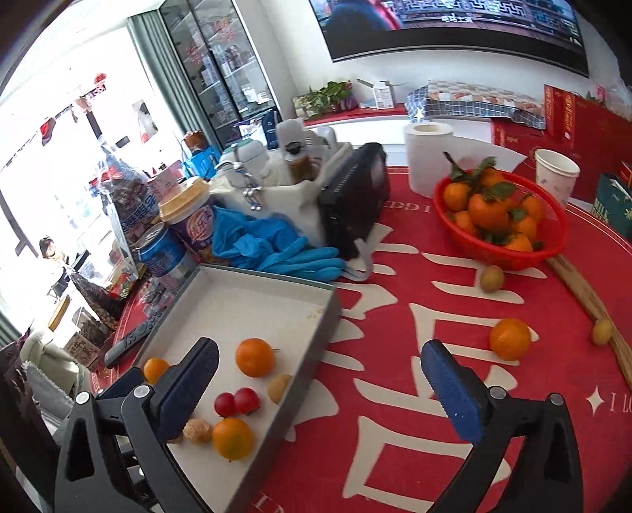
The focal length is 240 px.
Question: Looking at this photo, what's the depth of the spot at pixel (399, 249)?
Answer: 277 mm

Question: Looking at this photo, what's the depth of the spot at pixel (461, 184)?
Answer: 226 mm

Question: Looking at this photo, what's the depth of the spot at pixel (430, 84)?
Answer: 1076 mm

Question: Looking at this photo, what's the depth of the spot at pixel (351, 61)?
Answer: 1256 mm

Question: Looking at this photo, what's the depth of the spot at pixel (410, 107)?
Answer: 1164 mm

